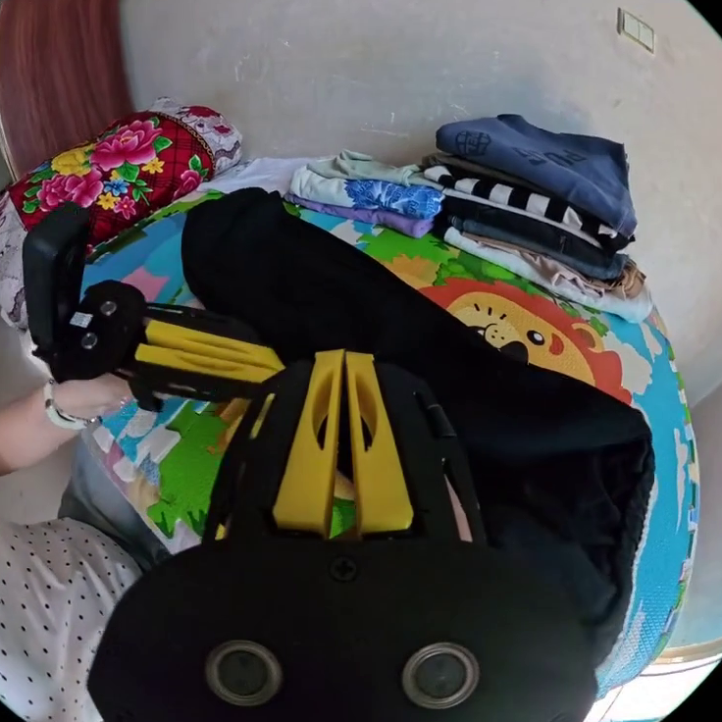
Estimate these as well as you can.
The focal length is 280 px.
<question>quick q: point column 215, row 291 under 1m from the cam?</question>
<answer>yes</answer>
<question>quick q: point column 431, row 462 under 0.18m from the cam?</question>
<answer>yes</answer>
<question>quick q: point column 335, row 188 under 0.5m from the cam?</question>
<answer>no</answer>
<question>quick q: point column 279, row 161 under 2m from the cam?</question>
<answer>yes</answer>
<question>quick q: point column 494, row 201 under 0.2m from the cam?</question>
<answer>no</answer>
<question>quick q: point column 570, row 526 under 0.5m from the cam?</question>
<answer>yes</answer>
